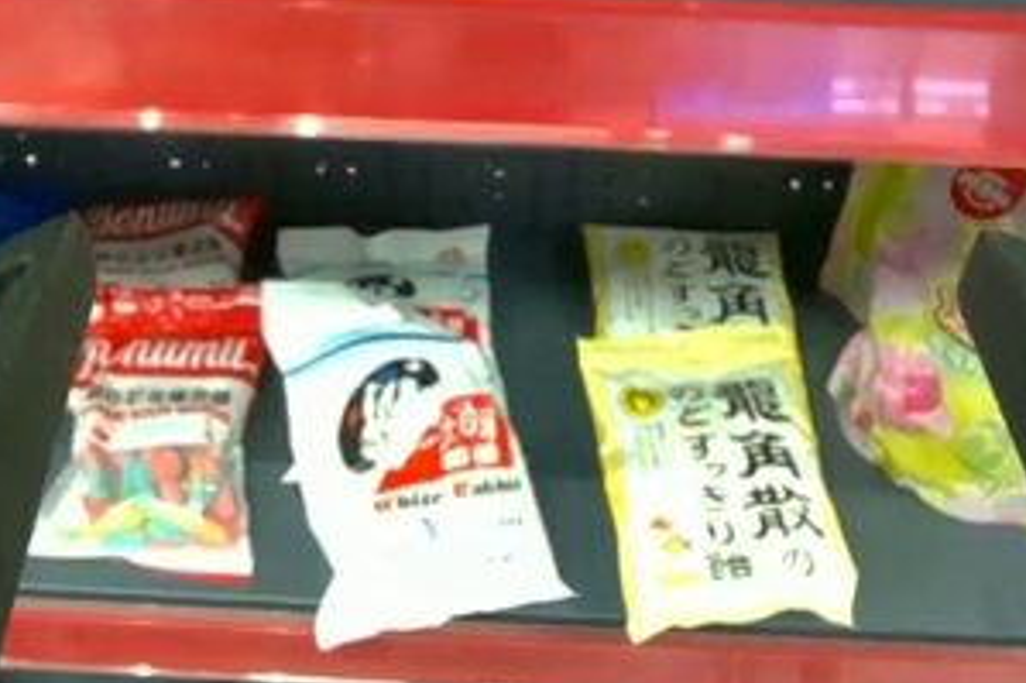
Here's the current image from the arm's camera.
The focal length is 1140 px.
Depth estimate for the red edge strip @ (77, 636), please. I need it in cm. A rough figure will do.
55 cm, roughly.

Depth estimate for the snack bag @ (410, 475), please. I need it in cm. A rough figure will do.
56 cm, roughly.

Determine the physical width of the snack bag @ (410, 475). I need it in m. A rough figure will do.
Something like 0.11 m.

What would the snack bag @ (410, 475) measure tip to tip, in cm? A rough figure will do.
I'd say 17 cm.

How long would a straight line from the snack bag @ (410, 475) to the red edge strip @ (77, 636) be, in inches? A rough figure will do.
Around 7 in.

